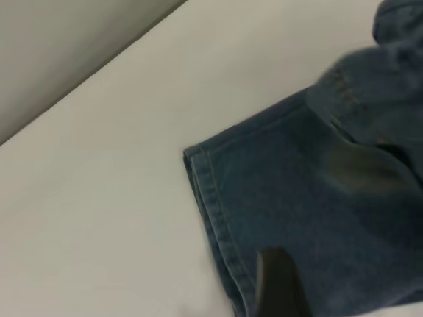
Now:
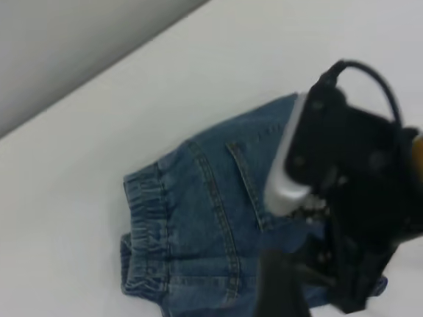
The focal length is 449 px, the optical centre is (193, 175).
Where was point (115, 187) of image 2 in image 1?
[165, 164]
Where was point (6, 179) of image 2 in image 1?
[40, 161]
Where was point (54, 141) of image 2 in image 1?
[89, 113]
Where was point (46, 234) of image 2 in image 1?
[90, 224]
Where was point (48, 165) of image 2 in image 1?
[86, 143]
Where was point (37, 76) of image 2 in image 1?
[64, 36]
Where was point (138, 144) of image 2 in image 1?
[189, 111]
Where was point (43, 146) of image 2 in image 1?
[77, 120]
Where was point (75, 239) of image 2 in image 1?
[123, 228]
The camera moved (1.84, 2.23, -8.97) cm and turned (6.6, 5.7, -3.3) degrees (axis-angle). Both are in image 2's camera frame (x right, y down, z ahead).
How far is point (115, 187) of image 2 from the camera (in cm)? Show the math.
In image 1: (165, 164)
Lens distortion: small
With the camera's turn undone = (165, 164) rotated by (-6.6, -5.7, 3.3) degrees = (119, 213)
Parallax in y = 213 - 187 = 26 px
Pixels from centre = 213 - 175 = 38 px
Depth = (focal length * move down - pixels from centre * move ahead) / parallax = (449 * 2.23 - 38 * (-8.97)) / 26 = (1001.27 - (-340.86)) / 26 = 1342.13 / 26 = 51.6 cm
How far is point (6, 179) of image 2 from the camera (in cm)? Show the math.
In image 1: (40, 161)
Lens distortion: small
With the camera's turn undone = (40, 161) rotated by (-6.6, -5.7, 3.3) degrees = (-13, 203)
Parallax in y = 203 - 179 = 24 px
Pixels from centre = 203 - 175 = 28 px
Depth = (focal length * move down - pixels from centre * move ahead) / parallax = (449 * 2.23 - 28 * (-8.97)) / 24 = (1001.27 - (-251.16)) / 24 = 1252.43 / 24 = 52.2 cm
